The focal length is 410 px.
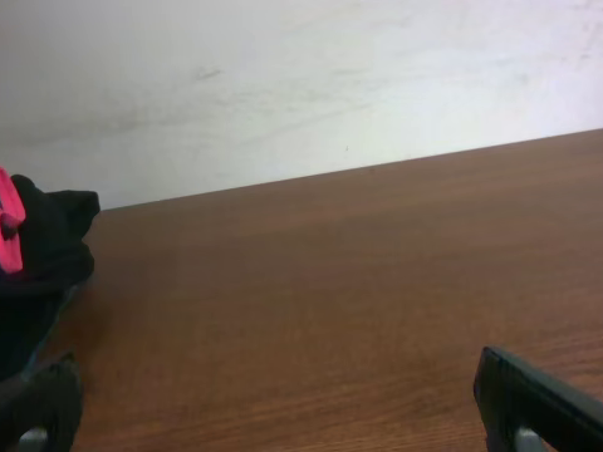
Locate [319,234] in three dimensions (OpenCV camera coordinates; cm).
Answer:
(2.1, 1.0, 48.0)

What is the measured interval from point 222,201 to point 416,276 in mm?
308

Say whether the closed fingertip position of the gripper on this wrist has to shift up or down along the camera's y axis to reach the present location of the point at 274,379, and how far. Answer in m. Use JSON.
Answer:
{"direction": "down", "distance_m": 0.082}

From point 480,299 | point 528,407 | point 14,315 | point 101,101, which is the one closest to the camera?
point 528,407

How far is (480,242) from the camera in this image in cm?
43.1

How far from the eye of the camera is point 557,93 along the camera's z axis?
2.048 feet

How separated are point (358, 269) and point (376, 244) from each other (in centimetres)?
5.0

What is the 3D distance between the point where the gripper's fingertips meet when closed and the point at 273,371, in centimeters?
23.1

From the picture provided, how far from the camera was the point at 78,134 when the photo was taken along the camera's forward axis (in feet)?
1.823

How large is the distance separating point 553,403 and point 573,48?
0.686 metres

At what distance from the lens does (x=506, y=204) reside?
1.620ft

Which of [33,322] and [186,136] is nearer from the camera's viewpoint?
[33,322]

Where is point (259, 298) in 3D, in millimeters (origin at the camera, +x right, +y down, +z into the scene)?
(-41, 70, 392)

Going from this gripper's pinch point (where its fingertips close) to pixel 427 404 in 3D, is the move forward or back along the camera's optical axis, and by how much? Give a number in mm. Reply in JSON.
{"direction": "forward", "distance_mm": 180}

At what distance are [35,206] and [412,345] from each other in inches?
14.15

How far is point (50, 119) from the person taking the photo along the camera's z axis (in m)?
0.541

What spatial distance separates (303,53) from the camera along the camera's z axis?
547 mm

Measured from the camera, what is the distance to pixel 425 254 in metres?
0.426

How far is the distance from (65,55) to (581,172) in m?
0.684

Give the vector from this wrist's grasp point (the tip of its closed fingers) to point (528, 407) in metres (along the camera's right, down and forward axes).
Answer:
(0.048, 0.000, -0.017)

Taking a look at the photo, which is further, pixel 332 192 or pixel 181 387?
pixel 332 192

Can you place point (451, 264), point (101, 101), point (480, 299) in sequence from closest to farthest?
1. point (480, 299)
2. point (451, 264)
3. point (101, 101)

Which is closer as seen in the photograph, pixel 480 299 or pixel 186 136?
pixel 480 299

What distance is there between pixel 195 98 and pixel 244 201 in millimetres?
157

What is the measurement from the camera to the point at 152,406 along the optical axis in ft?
0.964

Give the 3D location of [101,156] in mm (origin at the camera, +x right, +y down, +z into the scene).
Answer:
(-290, -101, 574)

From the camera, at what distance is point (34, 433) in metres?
0.078
